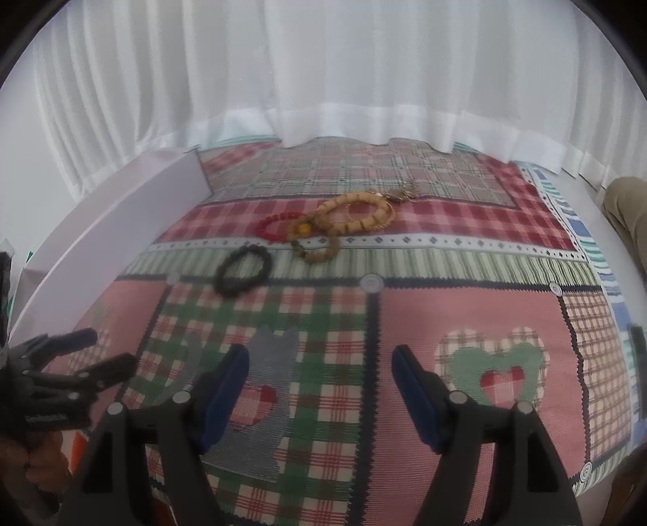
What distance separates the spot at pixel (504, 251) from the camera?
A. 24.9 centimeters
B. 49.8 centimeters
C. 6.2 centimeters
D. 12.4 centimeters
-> A
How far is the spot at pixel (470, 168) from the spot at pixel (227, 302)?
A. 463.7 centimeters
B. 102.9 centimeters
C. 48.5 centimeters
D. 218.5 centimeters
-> C
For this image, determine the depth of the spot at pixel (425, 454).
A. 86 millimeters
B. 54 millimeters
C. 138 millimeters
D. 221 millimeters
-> C
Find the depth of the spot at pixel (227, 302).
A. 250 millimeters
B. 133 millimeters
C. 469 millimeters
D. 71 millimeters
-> A
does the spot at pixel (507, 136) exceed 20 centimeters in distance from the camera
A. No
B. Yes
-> B
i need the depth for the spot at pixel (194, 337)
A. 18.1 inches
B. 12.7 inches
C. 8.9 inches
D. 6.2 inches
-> C
